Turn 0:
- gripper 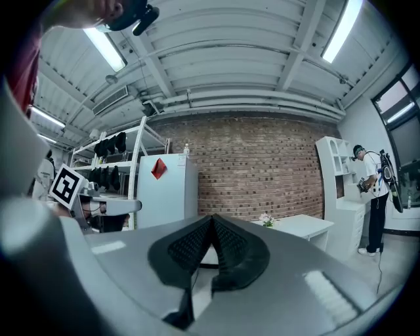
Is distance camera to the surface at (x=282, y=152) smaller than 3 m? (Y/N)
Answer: Y
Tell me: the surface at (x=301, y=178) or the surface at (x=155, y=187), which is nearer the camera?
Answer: surface at (x=155, y=187)
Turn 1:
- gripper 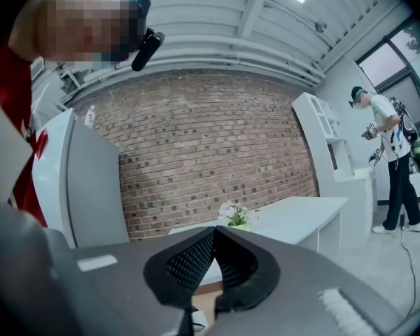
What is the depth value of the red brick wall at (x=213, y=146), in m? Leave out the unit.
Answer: 1.00
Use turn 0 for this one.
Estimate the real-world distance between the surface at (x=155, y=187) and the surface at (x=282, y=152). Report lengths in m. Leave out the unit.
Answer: 1.74
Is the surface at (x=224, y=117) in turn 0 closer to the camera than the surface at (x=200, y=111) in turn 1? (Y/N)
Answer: N
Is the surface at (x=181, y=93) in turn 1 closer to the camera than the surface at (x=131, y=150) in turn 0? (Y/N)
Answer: Y
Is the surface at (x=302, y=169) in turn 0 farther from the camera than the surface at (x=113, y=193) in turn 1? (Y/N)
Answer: Y
